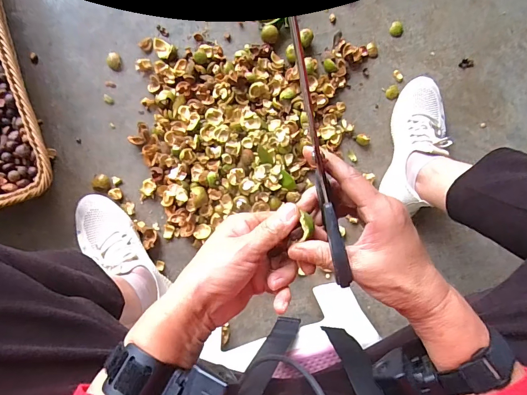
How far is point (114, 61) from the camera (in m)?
0.62
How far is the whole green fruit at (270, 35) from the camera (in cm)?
62.8
